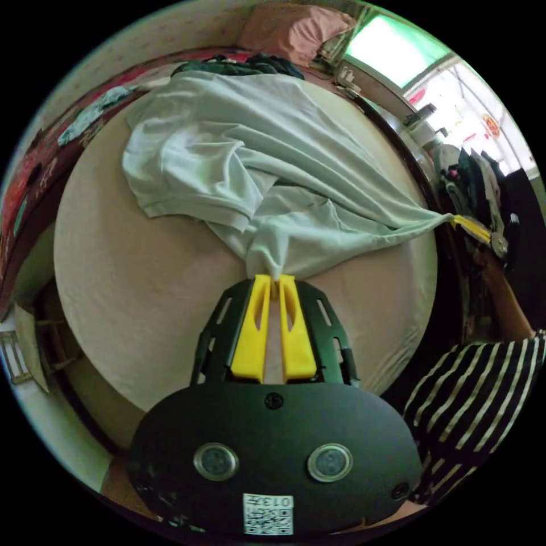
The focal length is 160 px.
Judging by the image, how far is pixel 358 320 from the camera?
237 mm

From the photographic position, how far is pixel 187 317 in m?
0.17

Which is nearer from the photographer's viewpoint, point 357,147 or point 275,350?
point 275,350

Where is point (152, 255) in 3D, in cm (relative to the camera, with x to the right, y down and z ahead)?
(-14.7, -2.6, 15.6)

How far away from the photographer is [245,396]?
0.05m

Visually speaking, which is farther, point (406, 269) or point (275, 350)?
point (406, 269)

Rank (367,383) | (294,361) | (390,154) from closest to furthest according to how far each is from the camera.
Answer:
(294,361) < (367,383) < (390,154)

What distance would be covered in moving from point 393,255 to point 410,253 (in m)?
0.09

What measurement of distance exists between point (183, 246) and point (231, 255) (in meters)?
0.06

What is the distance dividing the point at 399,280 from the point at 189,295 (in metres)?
0.39

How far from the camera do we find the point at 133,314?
0.481 feet

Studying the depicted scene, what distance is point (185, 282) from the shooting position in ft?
0.56

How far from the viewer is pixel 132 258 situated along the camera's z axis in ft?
0.49

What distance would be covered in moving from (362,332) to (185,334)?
0.867ft

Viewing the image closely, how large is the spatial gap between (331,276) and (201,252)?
0.18 metres

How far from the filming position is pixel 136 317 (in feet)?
0.48

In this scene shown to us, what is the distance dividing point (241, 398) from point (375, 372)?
1.075 ft

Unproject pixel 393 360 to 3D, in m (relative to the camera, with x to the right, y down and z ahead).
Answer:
(0.261, 0.184, 0.268)

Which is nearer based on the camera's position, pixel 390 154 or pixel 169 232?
pixel 169 232

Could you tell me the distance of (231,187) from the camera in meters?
0.16

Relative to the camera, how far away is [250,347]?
0.07 meters

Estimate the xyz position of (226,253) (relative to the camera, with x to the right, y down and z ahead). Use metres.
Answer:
(-0.059, -0.029, 0.185)

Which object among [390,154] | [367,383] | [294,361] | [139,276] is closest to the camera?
[294,361]
